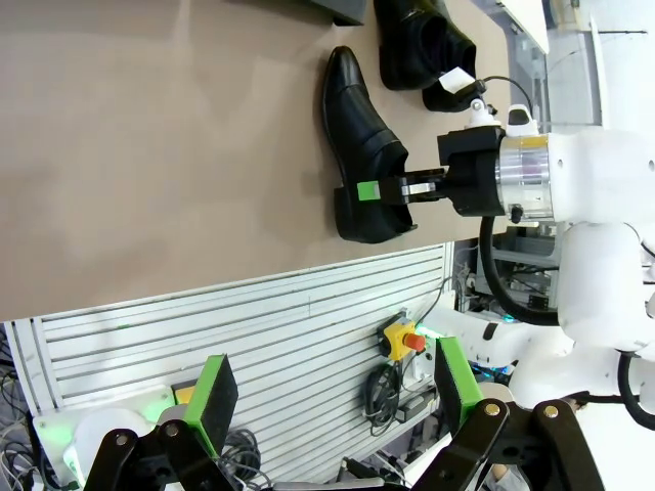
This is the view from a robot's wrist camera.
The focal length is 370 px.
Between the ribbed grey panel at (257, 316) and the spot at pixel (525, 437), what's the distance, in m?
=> 0.586
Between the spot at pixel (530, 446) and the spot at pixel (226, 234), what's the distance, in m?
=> 0.393
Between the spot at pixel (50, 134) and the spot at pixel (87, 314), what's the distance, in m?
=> 0.273
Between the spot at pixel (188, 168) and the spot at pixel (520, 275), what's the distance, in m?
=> 2.685
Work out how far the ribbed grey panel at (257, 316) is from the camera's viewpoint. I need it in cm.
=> 63.8
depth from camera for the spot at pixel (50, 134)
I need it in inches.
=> 10.7
